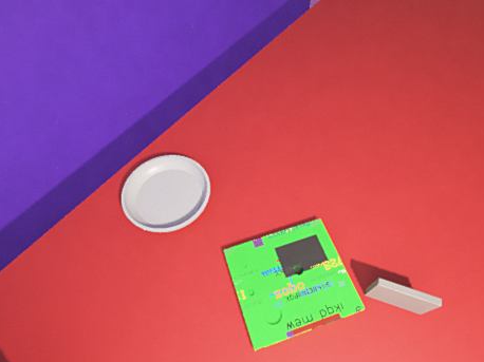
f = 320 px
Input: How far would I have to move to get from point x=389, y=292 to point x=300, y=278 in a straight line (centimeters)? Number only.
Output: 9
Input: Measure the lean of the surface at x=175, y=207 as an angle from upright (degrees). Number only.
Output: 90
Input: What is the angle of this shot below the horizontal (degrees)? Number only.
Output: 57
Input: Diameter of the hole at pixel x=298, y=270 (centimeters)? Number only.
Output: 1
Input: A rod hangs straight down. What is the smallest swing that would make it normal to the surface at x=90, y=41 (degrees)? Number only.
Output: 90
